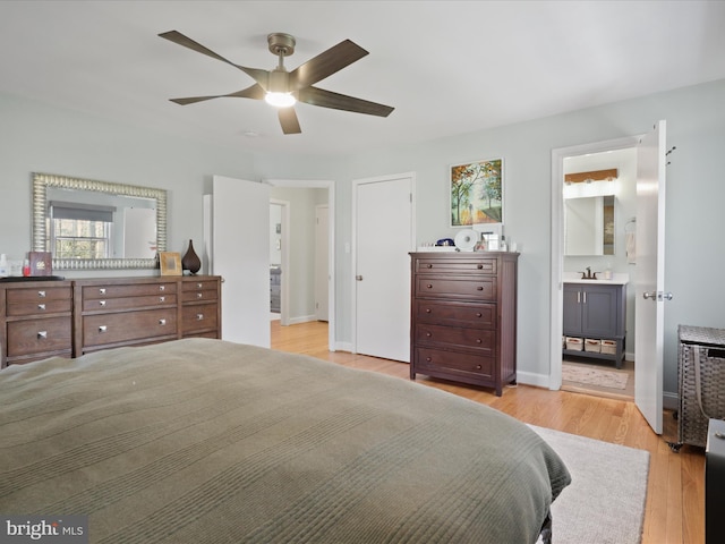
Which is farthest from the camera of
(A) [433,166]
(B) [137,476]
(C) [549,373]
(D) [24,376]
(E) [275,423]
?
(A) [433,166]

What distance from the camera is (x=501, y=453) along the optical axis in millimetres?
972

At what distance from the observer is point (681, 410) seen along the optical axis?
242 cm

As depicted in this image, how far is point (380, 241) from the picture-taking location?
4688 mm

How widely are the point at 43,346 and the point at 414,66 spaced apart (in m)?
3.22

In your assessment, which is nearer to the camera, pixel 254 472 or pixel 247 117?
pixel 254 472

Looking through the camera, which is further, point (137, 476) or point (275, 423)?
point (275, 423)

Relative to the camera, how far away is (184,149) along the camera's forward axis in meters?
4.25

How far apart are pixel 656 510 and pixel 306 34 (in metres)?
2.93

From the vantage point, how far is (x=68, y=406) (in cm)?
110

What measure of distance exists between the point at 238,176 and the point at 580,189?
412cm

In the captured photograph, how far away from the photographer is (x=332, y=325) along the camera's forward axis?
5074mm

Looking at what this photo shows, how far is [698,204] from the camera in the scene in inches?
115

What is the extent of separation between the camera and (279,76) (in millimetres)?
2203

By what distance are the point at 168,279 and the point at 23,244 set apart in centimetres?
108

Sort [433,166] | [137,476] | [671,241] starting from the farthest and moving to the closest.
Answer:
[433,166] > [671,241] > [137,476]

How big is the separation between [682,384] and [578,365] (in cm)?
209

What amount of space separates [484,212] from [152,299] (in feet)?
10.3

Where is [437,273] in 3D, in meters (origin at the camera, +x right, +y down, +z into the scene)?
(0.68, 0.02, 3.67)

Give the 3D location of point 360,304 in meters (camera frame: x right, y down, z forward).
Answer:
(-0.02, 0.38, 4.86)

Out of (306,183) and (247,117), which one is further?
(306,183)

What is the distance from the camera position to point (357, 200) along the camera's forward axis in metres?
4.86

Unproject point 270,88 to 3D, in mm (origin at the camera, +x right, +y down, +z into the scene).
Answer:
(-507, -1005, 2244)
